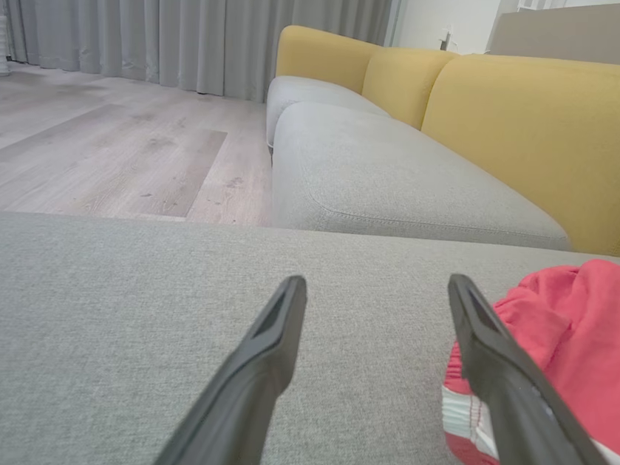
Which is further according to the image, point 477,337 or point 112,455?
point 112,455

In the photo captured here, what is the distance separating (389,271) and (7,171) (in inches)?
58.05

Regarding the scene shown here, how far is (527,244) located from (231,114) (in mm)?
2520

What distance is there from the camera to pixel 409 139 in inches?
42.09

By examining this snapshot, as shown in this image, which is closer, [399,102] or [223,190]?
[223,190]

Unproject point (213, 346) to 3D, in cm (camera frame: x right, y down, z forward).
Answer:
(-5.5, 6.6, 21.7)

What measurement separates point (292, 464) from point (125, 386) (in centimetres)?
9.1

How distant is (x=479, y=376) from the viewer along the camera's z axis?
7.5cm

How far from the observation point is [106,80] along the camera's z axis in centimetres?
310.2

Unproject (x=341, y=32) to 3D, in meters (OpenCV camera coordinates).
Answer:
(0.282, -1.766, 3.299)

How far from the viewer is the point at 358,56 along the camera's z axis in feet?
8.303

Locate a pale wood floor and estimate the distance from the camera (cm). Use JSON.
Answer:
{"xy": [72, 146], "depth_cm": 163.8}

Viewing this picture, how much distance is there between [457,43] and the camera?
1944 mm

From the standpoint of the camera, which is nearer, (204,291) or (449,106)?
(204,291)

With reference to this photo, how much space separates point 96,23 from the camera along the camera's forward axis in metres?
3.164

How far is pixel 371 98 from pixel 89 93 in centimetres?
181.2

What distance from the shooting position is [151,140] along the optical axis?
1.882m

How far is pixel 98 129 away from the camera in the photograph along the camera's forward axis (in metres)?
1.906
